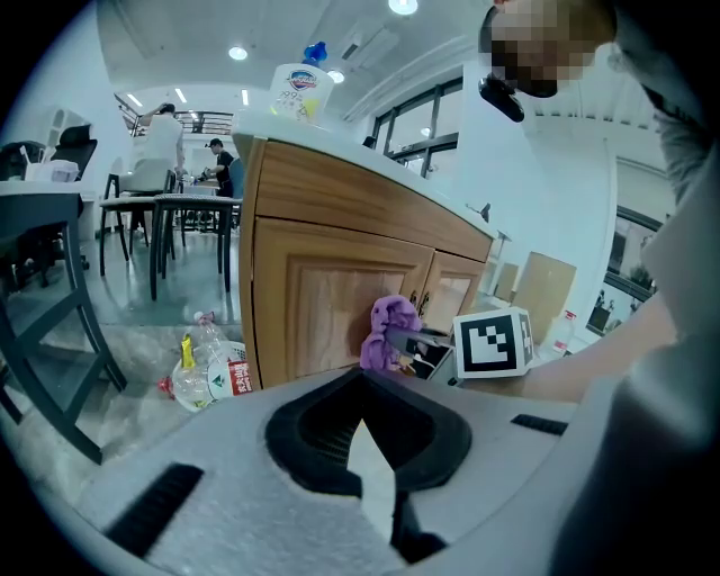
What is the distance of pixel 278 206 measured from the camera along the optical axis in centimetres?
14.7

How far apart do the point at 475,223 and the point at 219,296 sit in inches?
38.60

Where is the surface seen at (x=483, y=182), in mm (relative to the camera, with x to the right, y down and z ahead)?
(1907, -1571, 2032)

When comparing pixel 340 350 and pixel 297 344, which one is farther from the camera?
pixel 340 350

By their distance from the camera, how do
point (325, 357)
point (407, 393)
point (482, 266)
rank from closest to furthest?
1. point (407, 393)
2. point (325, 357)
3. point (482, 266)

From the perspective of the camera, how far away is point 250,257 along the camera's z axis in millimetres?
150

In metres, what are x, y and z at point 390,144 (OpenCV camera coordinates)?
(0.917, -4.007, 3.992)

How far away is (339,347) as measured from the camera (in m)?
0.266

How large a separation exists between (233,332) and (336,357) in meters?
0.466

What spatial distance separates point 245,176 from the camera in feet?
0.399

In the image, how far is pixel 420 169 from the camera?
3319 mm

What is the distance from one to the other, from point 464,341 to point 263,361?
24.0 centimetres

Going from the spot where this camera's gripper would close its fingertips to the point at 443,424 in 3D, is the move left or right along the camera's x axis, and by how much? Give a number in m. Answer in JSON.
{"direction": "right", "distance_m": 0.024}

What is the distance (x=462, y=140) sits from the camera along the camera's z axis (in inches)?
84.73

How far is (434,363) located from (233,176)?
1.241 metres

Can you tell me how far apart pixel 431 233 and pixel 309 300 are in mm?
220

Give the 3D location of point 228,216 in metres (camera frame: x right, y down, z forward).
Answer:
(-0.565, -0.299, 0.607)

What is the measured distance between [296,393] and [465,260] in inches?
16.33

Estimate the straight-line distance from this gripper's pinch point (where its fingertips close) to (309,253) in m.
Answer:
0.130

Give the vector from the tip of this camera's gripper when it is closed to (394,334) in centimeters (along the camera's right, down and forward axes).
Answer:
(4.5, 2.0, 13.3)

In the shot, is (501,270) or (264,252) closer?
(264,252)

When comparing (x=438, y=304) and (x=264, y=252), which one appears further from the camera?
(x=438, y=304)

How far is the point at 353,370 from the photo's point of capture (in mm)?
100

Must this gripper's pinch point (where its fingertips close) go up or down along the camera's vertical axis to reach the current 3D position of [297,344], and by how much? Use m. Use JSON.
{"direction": "down", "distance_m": 0.030}

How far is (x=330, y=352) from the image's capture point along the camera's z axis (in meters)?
0.260

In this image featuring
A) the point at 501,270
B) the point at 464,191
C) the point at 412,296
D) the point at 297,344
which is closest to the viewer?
the point at 297,344

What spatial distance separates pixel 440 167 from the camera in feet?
9.523
